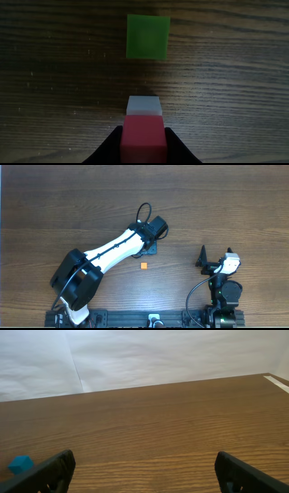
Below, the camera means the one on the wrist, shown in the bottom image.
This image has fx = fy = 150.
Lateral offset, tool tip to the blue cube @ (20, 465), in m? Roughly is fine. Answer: Left: 0.25 m
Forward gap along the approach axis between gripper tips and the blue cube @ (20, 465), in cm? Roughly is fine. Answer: 13 cm
